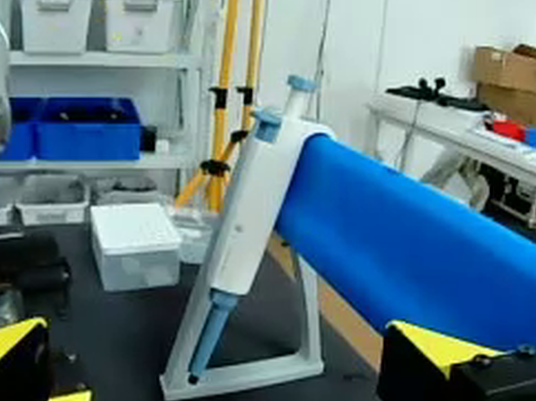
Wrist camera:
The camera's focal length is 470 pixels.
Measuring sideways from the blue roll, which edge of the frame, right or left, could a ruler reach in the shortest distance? Right
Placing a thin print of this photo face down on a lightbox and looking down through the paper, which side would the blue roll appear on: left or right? Left
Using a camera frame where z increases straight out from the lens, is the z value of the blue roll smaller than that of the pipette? Yes
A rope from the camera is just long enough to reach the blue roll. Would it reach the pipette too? No
